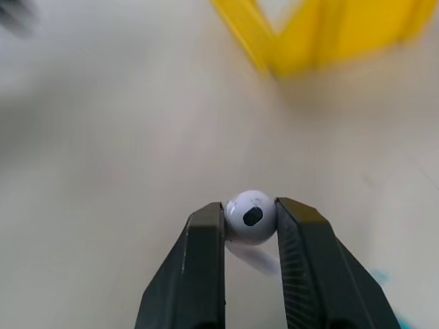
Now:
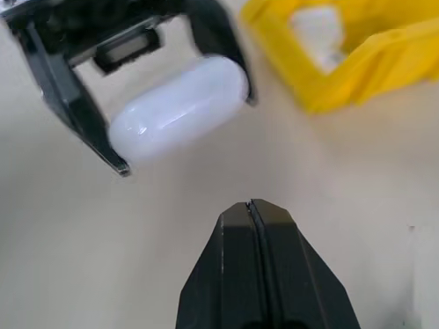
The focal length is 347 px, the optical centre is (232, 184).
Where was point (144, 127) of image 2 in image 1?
moved
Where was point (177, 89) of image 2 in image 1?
moved
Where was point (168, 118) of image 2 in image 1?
moved
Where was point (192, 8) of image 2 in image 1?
moved
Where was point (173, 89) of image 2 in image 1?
moved
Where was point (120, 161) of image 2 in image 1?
moved
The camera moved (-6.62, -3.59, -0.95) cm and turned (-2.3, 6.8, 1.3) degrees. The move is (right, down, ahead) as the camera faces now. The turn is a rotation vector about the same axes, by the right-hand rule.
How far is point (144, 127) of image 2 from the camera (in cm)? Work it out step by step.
In image 1: it moved, so can't triangulate
Depth ≈ 12.5 cm
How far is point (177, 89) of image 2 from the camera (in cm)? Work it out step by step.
In image 1: it moved, so can't triangulate
Depth ≈ 12.8 cm
